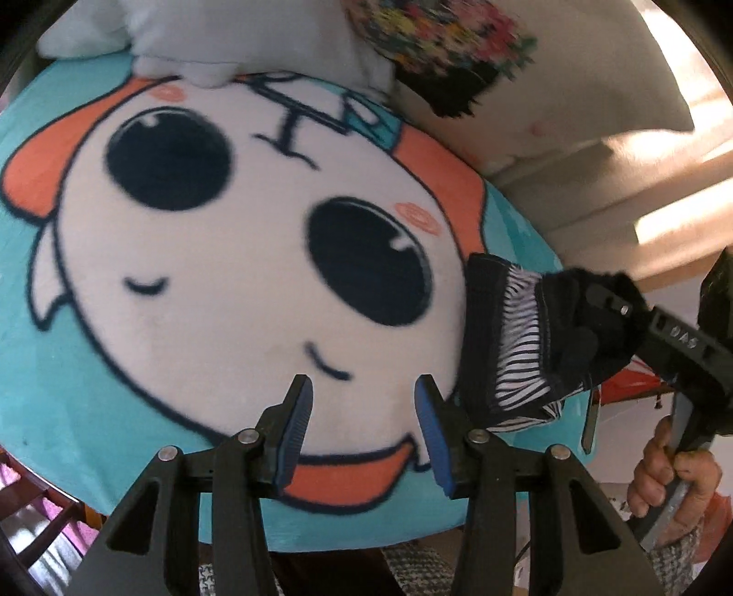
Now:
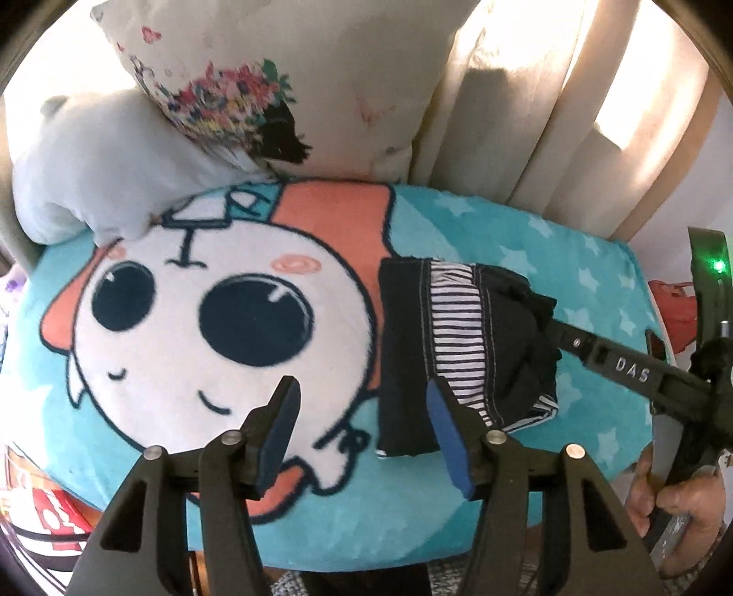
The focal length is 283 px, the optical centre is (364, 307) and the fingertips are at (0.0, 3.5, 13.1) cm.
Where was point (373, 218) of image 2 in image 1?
[473, 204]
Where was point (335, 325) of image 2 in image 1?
[448, 300]
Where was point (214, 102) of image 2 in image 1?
[438, 11]
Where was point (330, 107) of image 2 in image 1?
[527, 106]
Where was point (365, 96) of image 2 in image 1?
[550, 119]
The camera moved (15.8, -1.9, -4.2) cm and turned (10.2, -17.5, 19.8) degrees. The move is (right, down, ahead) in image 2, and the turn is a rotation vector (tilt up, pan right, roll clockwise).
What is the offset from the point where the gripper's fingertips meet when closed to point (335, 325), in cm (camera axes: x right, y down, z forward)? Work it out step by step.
Same point in image 1: (448, 300)
Lens distortion: small
With the camera's turn undone = (448, 300) rotated by (-10.2, 17.5, -19.8) degrees = (554, 304)
Shift in x = 554 - 335 = 219 px
Pixels from centre = 554 - 364 = 190 px
Depth = (focal length · move right - pixels from centre · move ahead) / shift = (283 · 15.8 - 190 · (-4.2)) / 219 = (4471.4 - (-798)) / 219 = 5269.4 / 219 = 24.1 cm
Right of the camera = (x - centre x) · depth / focal length = (335 - 364) · 24.1 / 283 = -2.5 cm
Down from the camera = (y - centre y) · depth / focal length = (325 - 307) · 24.1 / 283 = 1.5 cm
Offset = (right, down, depth) - fingertips = (-2.5, 1.5, 24.1) - (0.0, 3.5, 13.1) = (-2.5, -2.0, 11.0) cm
Between the fingers? no
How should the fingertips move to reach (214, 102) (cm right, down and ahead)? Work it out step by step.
Same point in image 1: (438, 11)
Lens distortion: too large to triangulate
Depth ≈ 18.1 cm
Right of the camera ≈ -13.8 cm
Down from the camera ≈ -18.9 cm
Offset = (right, down, depth) - fingertips = (-13.8, -18.9, 18.1) - (0.0, 3.5, 13.1) = (-13.8, -22.4, 5.0) cm
Between the fingers? no
